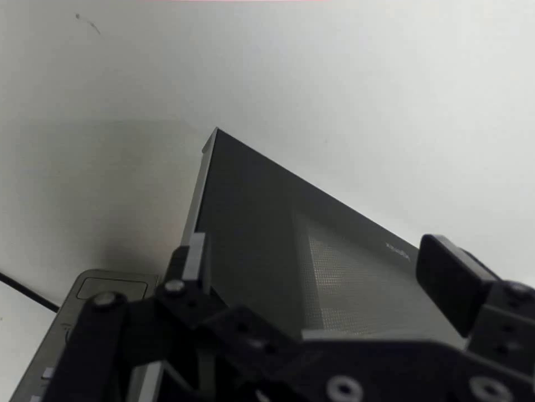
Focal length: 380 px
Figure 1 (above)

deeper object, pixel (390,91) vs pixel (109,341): pixel (390,91)
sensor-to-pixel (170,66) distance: 27.7 cm
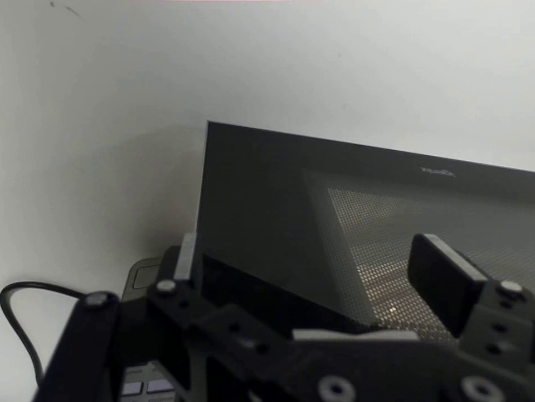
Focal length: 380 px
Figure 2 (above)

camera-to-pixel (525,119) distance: 33.0 cm
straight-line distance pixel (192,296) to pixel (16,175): 29.4 cm
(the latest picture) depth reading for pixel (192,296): 10.7 cm
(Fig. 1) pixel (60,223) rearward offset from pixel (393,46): 7.4 cm
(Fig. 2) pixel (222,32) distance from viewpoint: 26.9 cm
